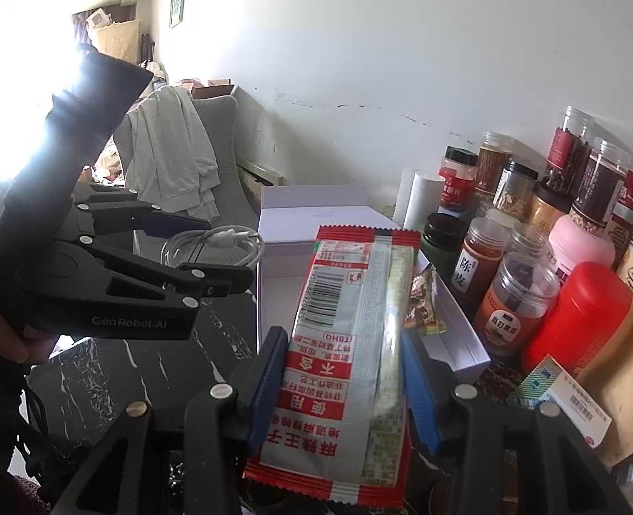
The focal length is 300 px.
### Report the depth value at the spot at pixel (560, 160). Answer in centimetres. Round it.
32 centimetres.

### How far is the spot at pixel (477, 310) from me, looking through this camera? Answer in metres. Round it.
0.39 metres.

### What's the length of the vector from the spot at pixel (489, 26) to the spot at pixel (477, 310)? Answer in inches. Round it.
20 inches.

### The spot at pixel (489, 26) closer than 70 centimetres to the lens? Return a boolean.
True

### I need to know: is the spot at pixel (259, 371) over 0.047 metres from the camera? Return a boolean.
True

